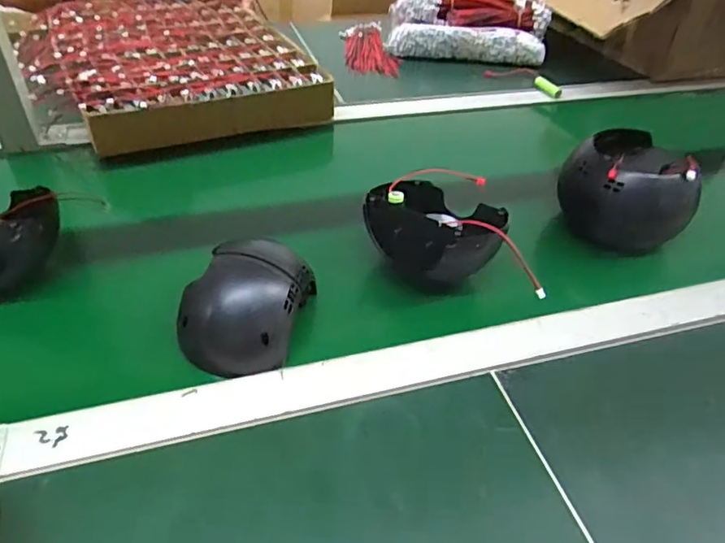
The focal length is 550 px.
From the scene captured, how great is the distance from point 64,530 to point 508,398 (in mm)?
310

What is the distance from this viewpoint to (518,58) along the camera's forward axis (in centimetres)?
92.7

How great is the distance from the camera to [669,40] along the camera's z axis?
887 millimetres

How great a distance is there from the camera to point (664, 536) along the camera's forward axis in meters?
0.35

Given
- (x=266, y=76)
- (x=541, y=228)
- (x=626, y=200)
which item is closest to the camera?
(x=626, y=200)

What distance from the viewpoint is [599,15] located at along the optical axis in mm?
866

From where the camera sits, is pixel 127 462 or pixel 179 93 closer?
pixel 127 462

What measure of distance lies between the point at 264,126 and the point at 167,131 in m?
0.12

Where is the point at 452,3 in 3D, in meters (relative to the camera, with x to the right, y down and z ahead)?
(0.154, -0.461, 0.939)

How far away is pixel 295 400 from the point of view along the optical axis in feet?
1.34

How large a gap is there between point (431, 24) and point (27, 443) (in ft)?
2.81

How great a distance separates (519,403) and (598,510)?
0.286ft

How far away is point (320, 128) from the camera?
29.86 inches

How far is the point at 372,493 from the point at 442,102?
653 mm

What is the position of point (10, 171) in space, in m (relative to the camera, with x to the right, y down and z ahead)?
(-0.431, -0.122, 0.668)

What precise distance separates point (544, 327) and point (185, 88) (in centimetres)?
50.3

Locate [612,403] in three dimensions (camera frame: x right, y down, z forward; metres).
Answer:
(0.194, 0.102, 0.424)

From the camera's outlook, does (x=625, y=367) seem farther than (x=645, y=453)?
Yes

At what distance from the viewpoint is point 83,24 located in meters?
0.82

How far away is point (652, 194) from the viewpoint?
522 millimetres

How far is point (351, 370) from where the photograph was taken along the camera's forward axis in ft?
1.39

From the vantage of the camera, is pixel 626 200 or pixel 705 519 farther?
pixel 626 200

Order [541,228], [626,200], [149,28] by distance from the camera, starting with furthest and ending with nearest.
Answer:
[149,28] > [541,228] > [626,200]
